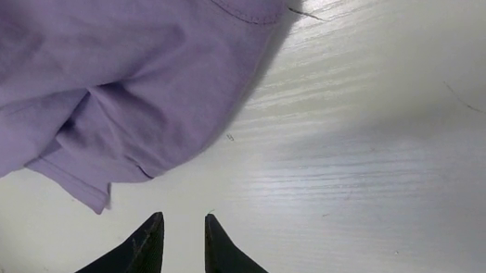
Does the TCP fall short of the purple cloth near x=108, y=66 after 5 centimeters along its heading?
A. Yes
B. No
A
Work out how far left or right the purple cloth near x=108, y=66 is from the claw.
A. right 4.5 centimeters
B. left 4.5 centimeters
B
